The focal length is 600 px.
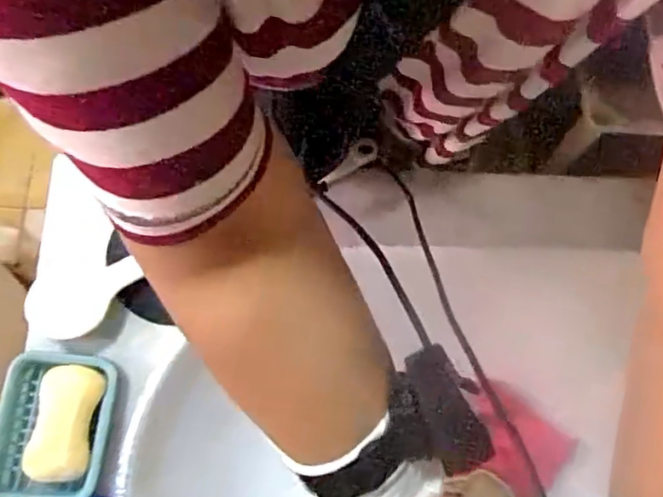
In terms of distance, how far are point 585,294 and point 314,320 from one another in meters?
0.355

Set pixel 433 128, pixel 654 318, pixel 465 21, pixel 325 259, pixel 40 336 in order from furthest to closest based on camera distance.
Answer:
pixel 40 336 > pixel 433 128 > pixel 325 259 > pixel 465 21 > pixel 654 318

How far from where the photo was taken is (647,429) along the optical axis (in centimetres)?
24.2

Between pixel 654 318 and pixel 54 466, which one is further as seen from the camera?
pixel 54 466

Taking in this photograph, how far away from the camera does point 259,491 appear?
0.543 m

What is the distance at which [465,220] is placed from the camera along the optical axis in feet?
2.037

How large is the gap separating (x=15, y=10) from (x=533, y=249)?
51.2cm

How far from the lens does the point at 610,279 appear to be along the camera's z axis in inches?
21.98

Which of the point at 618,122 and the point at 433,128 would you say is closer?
the point at 433,128

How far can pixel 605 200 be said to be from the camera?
56.2 centimetres

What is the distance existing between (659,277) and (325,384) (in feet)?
0.610

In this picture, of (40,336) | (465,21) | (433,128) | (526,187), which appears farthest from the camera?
(526,187)

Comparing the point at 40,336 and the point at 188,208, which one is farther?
the point at 40,336

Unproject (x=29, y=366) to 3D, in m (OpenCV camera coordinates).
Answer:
(-0.256, 0.101, 0.535)

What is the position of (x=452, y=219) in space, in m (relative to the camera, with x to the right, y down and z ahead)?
(0.128, -0.031, 0.624)

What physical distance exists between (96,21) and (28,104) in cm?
5.7

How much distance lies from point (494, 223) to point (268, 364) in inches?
14.15

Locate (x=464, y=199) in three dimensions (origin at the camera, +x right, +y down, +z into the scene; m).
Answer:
(0.141, -0.052, 0.619)

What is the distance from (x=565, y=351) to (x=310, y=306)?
354 millimetres

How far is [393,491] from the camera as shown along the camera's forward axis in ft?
1.128

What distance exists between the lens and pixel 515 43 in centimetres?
27.9

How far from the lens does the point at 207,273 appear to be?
0.304 meters

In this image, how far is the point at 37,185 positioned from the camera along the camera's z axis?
4.549 ft
